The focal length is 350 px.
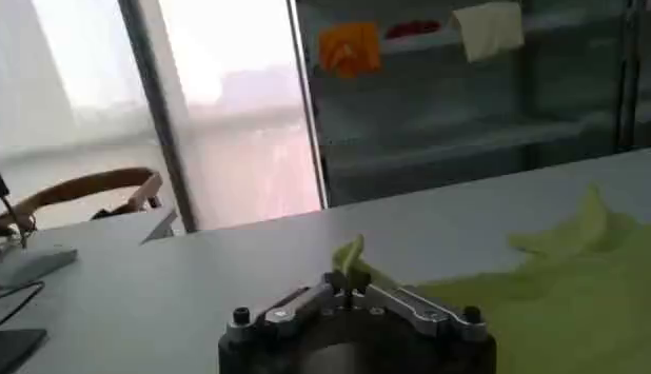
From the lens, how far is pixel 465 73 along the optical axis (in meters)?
1.453

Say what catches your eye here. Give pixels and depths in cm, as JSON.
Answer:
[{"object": "T-shirt", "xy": [576, 298], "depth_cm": 29.9}]

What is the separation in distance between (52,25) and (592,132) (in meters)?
2.163

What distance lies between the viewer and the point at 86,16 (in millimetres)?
1497

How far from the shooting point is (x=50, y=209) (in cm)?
157.5

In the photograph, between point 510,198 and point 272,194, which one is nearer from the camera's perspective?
point 510,198

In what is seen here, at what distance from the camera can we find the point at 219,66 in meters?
1.574

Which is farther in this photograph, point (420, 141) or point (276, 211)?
point (276, 211)

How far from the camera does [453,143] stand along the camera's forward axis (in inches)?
46.37

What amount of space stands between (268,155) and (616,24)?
135.7 centimetres

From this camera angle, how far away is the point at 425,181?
1.528 m

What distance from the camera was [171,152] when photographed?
1647mm

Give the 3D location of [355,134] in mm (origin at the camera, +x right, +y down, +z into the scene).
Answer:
(127, -222, 1476)

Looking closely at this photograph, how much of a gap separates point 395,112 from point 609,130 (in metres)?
0.724

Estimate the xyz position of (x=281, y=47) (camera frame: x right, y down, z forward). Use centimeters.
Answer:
(-19.6, -62.2, 156.0)

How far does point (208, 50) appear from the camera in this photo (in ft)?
5.097

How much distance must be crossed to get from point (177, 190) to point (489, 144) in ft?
4.561

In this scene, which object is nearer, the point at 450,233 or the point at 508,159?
the point at 450,233
